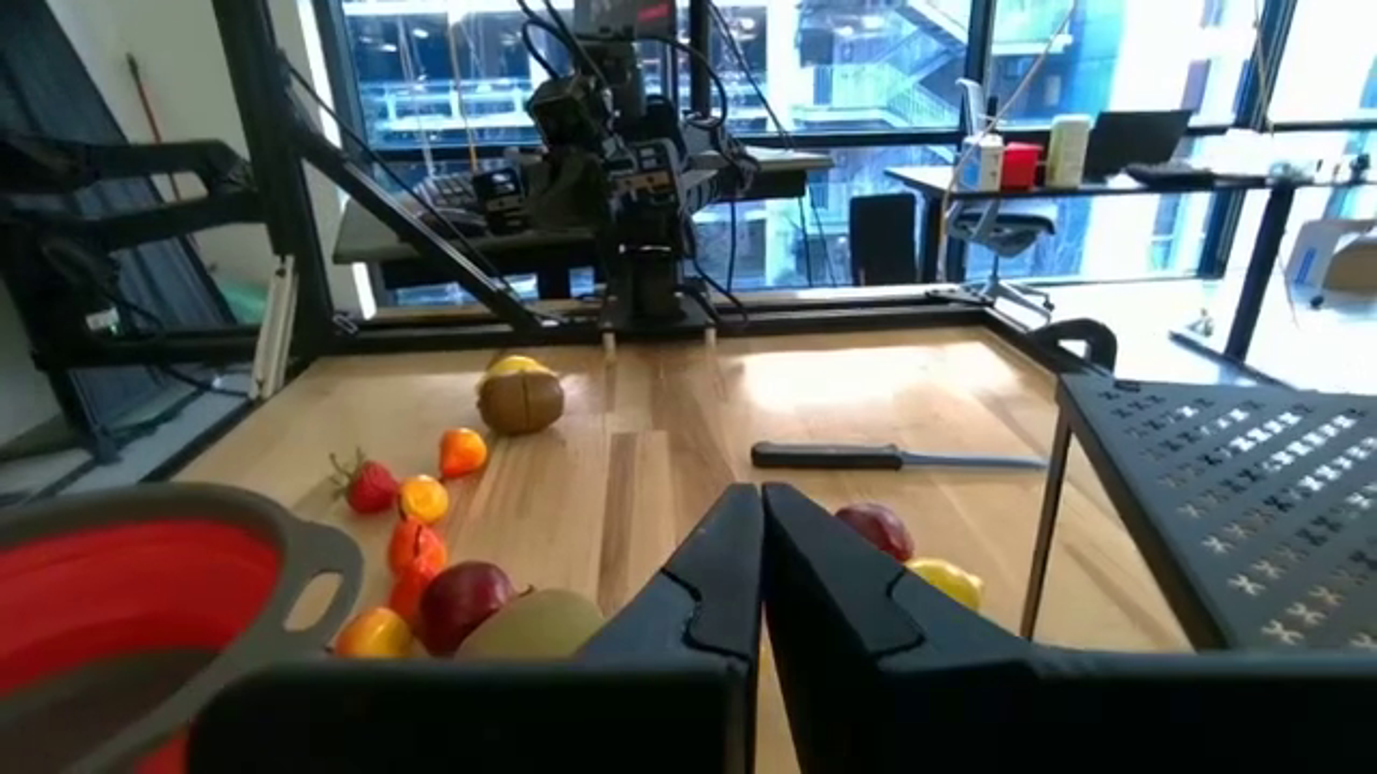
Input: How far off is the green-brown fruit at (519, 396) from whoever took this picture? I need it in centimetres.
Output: About 54.2 cm.
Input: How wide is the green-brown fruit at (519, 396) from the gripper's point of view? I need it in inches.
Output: 2.5 in, roughly.
